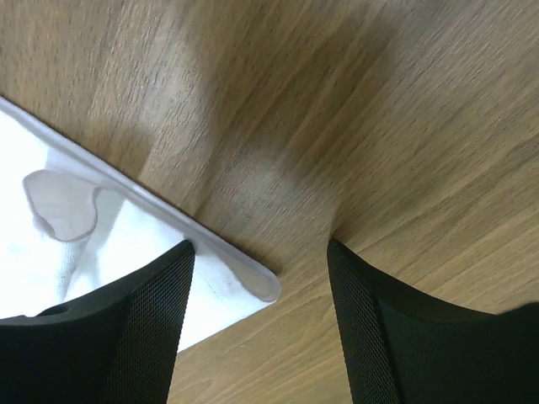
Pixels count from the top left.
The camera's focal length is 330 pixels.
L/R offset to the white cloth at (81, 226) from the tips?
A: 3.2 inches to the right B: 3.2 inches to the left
B
